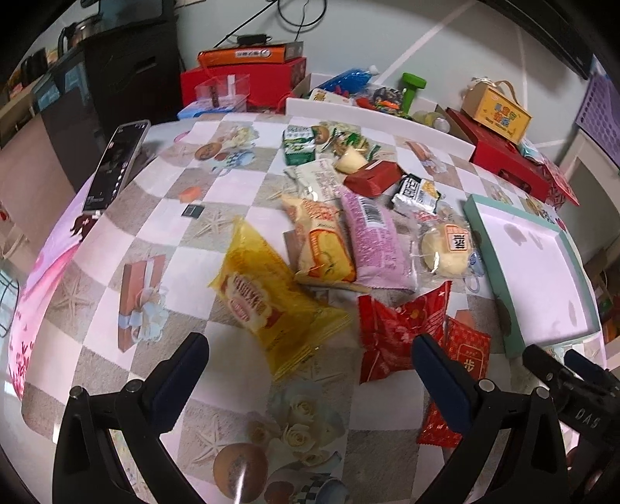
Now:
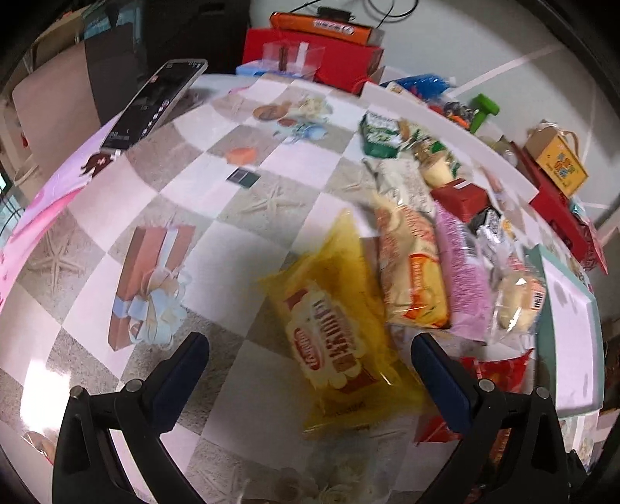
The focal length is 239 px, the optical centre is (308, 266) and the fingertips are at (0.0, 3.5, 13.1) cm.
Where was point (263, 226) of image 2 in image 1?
[210, 243]
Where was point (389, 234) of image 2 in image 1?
[298, 223]
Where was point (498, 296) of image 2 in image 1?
[413, 247]
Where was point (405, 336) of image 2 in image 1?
[329, 297]
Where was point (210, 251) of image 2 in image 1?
[177, 268]
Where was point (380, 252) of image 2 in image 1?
[296, 238]
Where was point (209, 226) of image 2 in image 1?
[175, 252]
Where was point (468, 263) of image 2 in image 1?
[368, 227]
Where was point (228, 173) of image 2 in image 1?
[181, 210]
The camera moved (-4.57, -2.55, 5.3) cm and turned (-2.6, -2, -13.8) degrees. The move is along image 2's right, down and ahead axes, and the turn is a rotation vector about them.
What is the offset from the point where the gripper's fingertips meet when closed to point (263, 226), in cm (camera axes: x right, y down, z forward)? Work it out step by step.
Match in image 1: (210, 243)
Lens distortion: too large to triangulate
Depth ≈ 16.7 cm
Right of the camera ≈ -3.3 cm
Down from the camera ≈ -2.9 cm
From the fingertips = (right, down, depth) - fingertips = (-3.3, -2.9, 16.7) - (0.0, 3.5, 13.1) = (-3.3, -6.4, 3.6) cm
Would the fingertips close on that exact spot? no
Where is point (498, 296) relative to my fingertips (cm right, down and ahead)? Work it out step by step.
Match in image 1: (413, 247)
Lens distortion: too large to triangulate
Depth ≈ 14.3 cm
Right of the camera ≈ 14.9 cm
Down from the camera ≈ 2.4 cm
From the fingertips = (right, down, depth) - fingertips = (14.9, 2.4, 14.3) - (0.0, 3.5, 13.1) = (14.9, -1.1, 1.2) cm
Would the fingertips close on that exact spot? no
